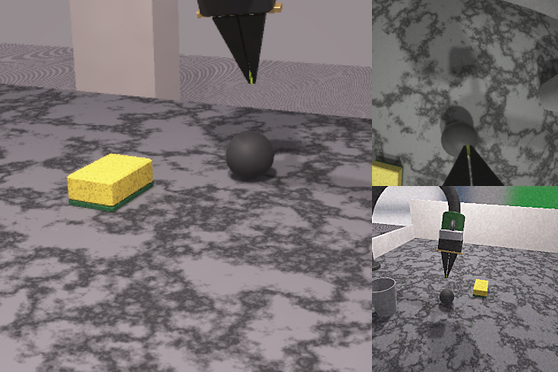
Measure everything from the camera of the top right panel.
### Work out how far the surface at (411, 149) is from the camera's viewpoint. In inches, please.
Roughly 9 inches.

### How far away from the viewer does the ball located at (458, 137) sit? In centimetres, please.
19 centimetres.

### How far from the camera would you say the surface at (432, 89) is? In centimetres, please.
It's roughly 25 centimetres from the lens.

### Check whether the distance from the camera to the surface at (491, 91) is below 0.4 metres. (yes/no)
Yes.

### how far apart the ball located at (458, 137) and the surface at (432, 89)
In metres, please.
Around 0.10 metres.

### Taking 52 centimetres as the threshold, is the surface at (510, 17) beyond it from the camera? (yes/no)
No.

